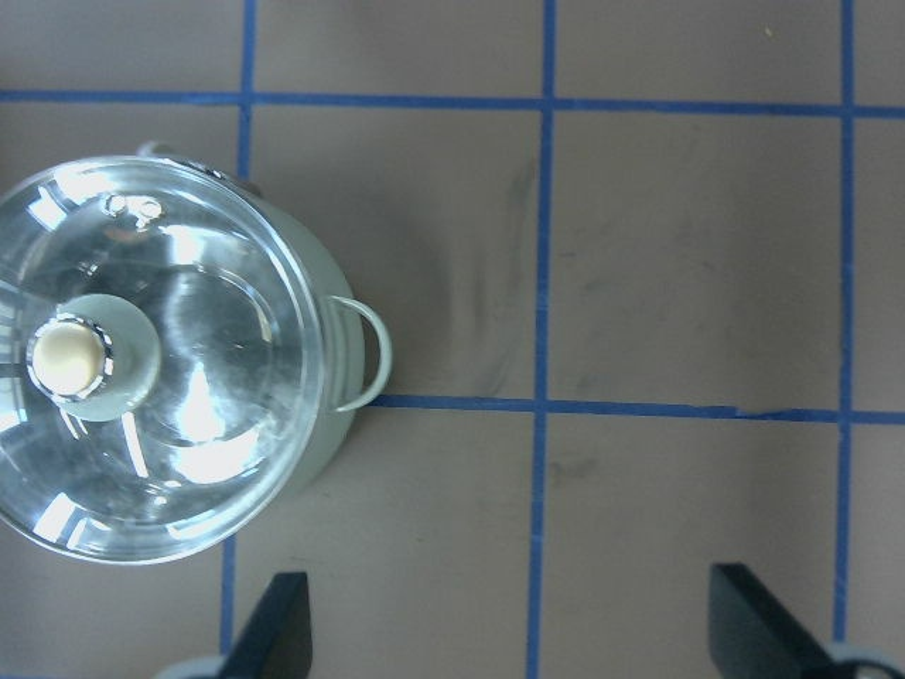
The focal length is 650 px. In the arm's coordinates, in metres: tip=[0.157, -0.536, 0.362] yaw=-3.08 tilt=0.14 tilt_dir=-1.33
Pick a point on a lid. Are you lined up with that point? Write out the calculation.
Lid: pixel (161, 345)
Where the gripper would land: (485, 435)
Offset right in the picture ≈ -0.196 m
Offset up in the picture ≈ 0.069 m
Picture right, in the arm's axes = (cos(yaw), sin(yaw)) = (cos(-3.08), sin(-3.08)) = (-0.998, -0.062)
Picture up, in the arm's axes = (-sin(yaw), cos(yaw)) = (0.062, -0.998)
Move = offset right × picture right + offset up × picture up = -0.196 × (-0.998, -0.062) + 0.069 × (0.062, -0.998) = (0.200, -0.057) m
Goal = tip + move = (0.157, -0.536) + (0.200, -0.057) = (0.357, -0.593) m
Length of the move = √(0.200² + (-0.057)²) = 0.208 m
Lined up (within 0.02 m)? 0.208 ≥ 0.02, so no
